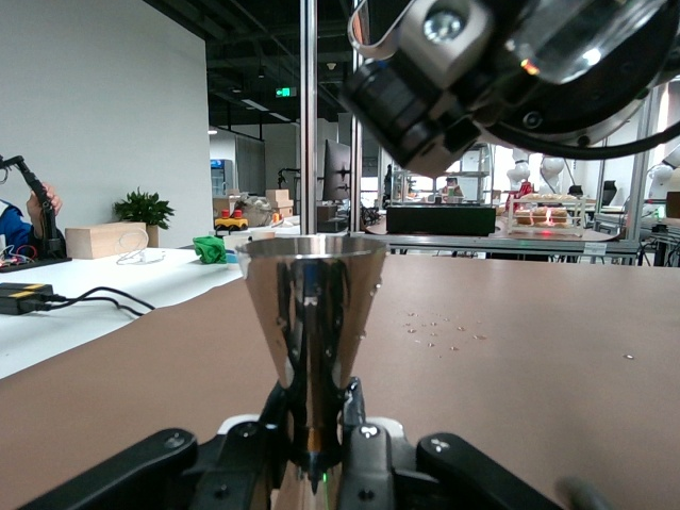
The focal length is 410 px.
Relative to the camera, the point at (622, 344) sits at a depth of 543 millimetres.
Relative to the camera, the point at (461, 245) sits at a depth of 1773 millimetres.
Relative to the camera, the point at (656, 27) sits at a depth of 173 millimetres.
